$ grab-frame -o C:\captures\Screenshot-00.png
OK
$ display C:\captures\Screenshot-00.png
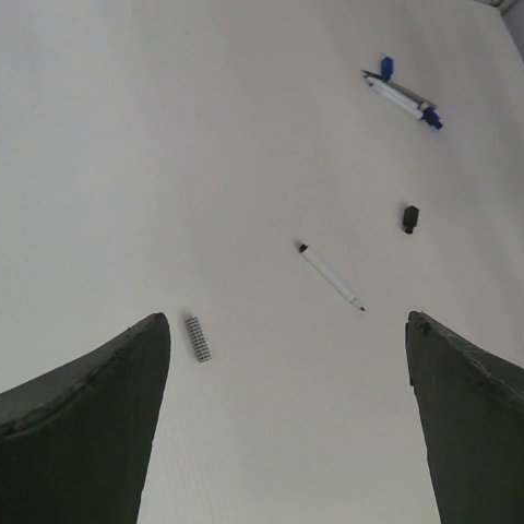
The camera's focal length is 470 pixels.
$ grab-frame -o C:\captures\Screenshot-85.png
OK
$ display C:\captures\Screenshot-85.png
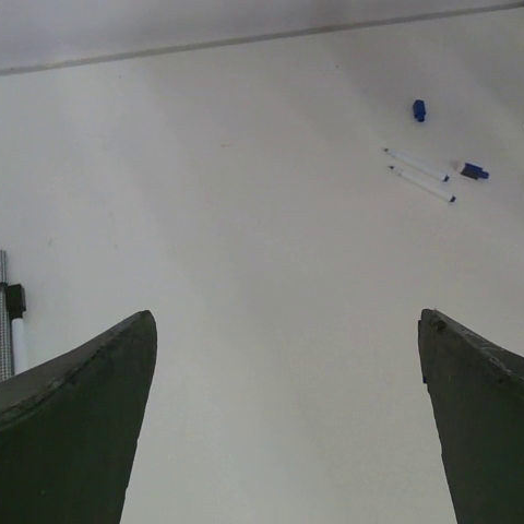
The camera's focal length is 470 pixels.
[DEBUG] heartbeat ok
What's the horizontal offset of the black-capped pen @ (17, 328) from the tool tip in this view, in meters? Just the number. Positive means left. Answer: 0.237
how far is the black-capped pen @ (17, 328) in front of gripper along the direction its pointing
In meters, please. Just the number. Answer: 0.133
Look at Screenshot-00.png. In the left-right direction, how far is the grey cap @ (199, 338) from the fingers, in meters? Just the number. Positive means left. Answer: 0.071
